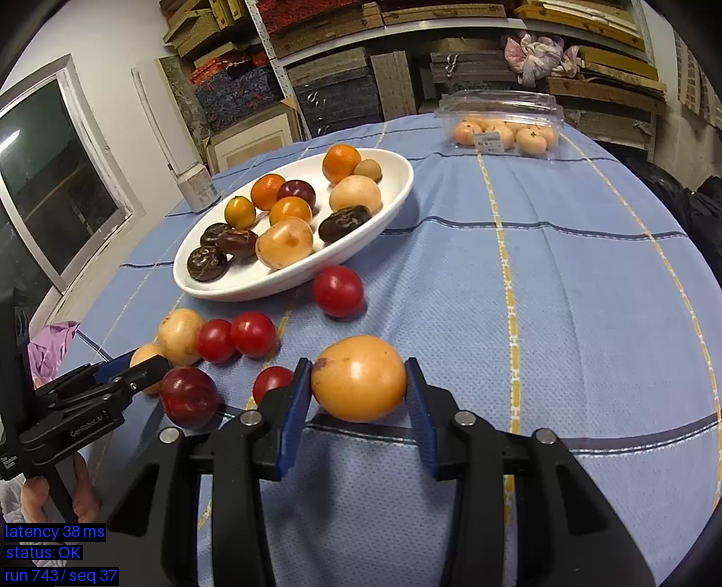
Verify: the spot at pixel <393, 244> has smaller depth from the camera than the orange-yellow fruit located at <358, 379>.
no

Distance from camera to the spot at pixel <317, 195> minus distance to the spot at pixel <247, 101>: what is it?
-86.8 centimeters

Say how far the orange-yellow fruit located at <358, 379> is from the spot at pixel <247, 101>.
166.9 centimeters

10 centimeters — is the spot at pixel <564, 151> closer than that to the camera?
no

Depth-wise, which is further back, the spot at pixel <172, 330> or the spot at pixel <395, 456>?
the spot at pixel <172, 330>

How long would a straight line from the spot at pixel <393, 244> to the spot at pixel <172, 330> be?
18.4 centimeters

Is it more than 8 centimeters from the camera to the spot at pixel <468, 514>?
no

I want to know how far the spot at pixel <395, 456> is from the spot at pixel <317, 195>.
28.2 centimeters

